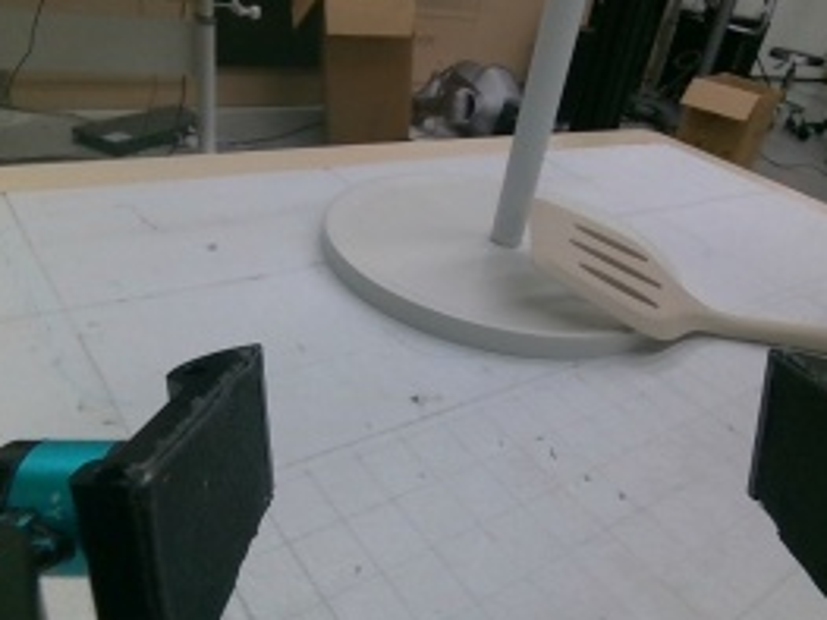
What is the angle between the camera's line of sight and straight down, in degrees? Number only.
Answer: 60
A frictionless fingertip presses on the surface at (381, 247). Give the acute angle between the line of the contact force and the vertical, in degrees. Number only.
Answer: 1
